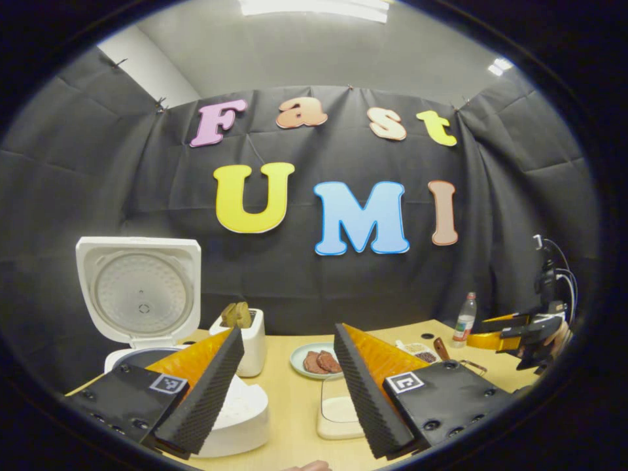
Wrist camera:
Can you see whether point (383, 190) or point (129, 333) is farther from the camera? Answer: Point (383, 190)
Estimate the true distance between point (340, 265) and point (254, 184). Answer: 0.524 m
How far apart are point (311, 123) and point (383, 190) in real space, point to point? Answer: 0.504 m
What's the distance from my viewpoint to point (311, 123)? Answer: 0.886 m
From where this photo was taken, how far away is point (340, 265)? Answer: 0.822 m
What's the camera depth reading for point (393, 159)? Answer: 0.880 m
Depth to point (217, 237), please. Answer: 0.798 m
